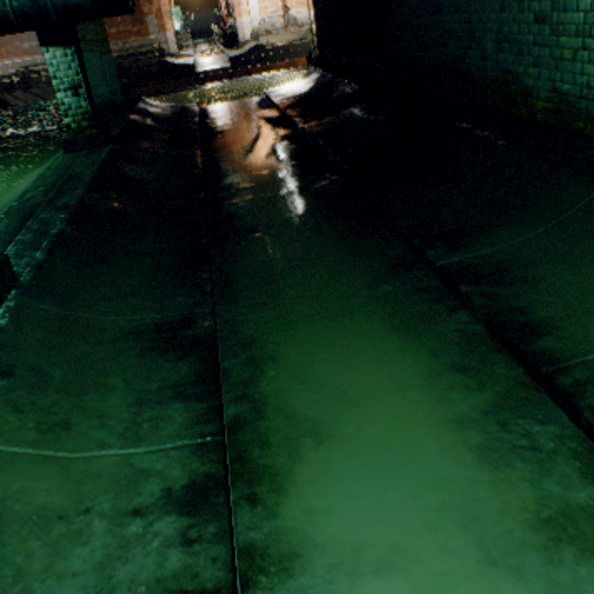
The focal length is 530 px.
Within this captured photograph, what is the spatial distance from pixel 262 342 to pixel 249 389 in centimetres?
45

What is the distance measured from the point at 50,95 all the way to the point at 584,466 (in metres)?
25.4

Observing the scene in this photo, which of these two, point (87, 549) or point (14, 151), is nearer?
point (87, 549)

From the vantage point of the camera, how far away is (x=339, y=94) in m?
9.46

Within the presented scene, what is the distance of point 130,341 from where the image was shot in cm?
349

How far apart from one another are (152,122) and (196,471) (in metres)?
8.77

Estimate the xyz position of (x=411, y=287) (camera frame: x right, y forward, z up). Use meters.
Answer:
(0.81, 3.99, 0.10)

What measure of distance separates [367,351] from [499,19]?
11.9 ft

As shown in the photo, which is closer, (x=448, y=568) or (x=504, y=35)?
(x=448, y=568)

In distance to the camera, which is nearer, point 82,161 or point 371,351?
point 371,351

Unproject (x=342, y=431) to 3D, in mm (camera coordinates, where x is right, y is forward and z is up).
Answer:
(215, 2878, -650)

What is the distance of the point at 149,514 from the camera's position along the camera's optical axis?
2.39 metres

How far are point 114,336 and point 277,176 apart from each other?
3800 mm

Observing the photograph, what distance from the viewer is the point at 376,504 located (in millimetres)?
2500

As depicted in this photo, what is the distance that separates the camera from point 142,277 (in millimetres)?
4268

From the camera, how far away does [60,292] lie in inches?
149

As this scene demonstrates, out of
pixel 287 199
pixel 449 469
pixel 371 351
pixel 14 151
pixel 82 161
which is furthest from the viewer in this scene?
pixel 14 151

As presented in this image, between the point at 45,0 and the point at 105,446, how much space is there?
19.8ft

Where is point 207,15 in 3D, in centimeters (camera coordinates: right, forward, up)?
(-912, 4980, 2859)

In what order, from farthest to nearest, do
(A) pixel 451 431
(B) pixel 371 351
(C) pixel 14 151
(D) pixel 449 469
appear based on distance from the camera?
1. (C) pixel 14 151
2. (B) pixel 371 351
3. (A) pixel 451 431
4. (D) pixel 449 469

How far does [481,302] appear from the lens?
11.5ft

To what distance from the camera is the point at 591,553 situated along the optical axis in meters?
2.24

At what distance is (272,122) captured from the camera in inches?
379
